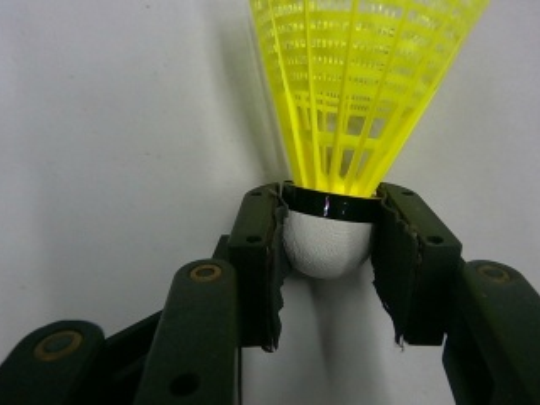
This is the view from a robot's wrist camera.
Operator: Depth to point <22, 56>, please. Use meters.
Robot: 0.118
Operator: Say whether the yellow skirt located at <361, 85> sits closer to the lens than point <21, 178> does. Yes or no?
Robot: Yes
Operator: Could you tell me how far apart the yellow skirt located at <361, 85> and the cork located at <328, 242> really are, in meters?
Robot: 0.034
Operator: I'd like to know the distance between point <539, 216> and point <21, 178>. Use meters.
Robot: 0.162
